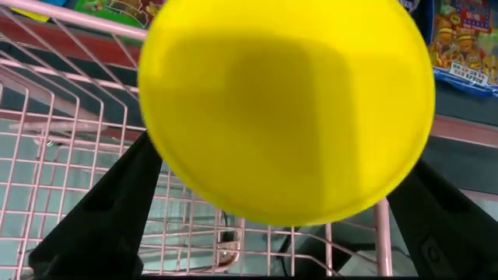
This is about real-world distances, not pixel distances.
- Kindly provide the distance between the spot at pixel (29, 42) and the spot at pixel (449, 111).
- 67 centimetres
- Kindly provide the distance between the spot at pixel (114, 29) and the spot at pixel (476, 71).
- 55 centimetres
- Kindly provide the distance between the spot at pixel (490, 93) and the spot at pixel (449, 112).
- 7 centimetres
